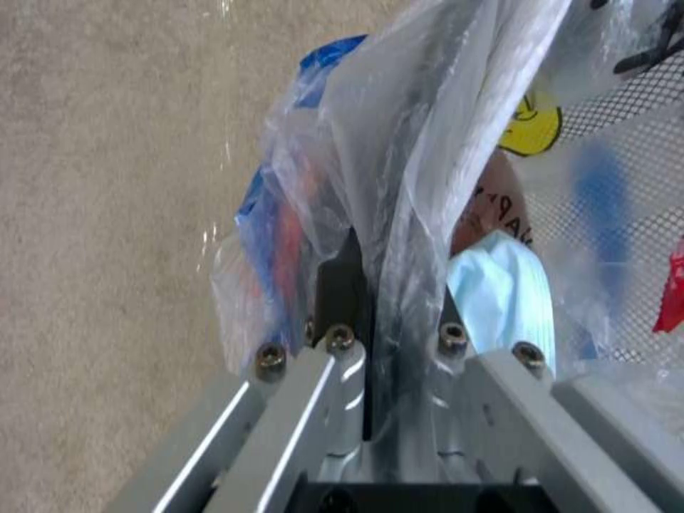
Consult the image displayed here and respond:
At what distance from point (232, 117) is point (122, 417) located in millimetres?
287

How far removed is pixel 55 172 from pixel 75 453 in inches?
8.84

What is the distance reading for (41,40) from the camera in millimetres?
350

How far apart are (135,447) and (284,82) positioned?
1.218ft

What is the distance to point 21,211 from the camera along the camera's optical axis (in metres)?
0.351

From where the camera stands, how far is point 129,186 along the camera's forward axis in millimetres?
387

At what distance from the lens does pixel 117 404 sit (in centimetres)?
38.5

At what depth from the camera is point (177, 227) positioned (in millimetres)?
408

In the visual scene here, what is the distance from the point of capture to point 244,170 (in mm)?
431

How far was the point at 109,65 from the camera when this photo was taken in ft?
1.220

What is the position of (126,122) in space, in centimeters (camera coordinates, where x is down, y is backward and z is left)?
(-11.1, -38.1, 23.6)

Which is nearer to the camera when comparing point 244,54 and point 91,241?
point 91,241

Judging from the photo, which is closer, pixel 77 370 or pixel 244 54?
pixel 77 370

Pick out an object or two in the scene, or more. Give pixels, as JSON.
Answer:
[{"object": "pale blue pleated mask", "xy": [502, 292]}, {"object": "yellow smiley sticker", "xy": [531, 127]}, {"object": "crinkled clear bag", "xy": [399, 142]}]

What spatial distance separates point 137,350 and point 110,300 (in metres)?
0.051

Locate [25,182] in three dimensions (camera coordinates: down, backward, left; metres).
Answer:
(-0.057, -0.352, 0.322)

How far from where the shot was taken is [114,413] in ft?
1.258
